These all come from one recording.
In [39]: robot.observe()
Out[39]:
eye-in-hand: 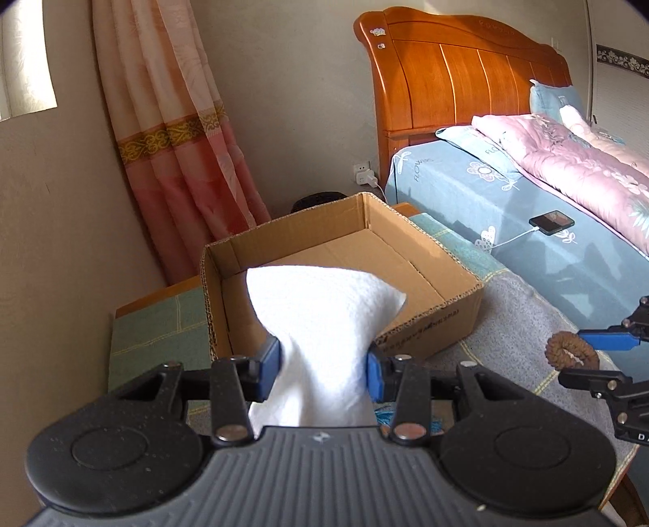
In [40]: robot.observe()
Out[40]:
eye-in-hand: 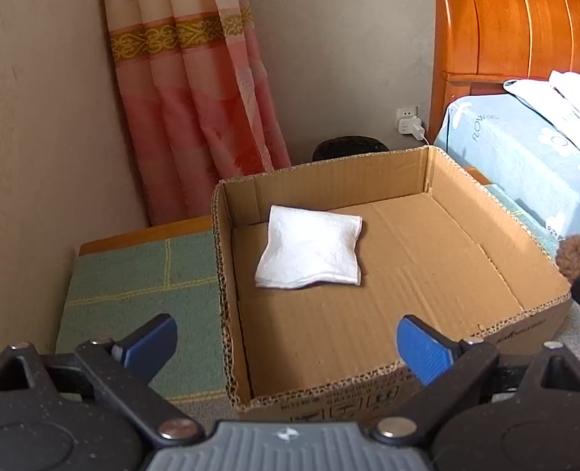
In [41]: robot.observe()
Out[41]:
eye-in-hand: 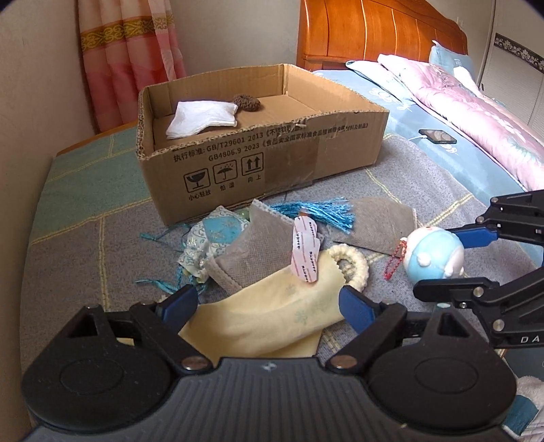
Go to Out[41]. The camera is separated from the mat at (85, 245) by 8 in.
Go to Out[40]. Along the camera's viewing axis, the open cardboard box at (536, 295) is 10 in out.
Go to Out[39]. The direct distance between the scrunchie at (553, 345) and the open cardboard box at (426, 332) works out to 4 in.
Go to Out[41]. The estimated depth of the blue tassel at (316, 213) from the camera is 8 in.
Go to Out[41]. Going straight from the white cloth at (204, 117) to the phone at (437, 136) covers 28 in.
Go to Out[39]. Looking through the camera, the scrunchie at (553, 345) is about 7 in away.
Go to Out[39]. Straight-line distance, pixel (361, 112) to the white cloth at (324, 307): 50 in.
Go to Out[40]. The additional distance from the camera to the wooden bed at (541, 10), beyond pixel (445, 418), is 33 in.
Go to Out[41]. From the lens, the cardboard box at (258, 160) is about 8 in away.
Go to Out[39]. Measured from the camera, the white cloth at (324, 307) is 6 in away.
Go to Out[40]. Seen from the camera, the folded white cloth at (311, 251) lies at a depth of 13 in.
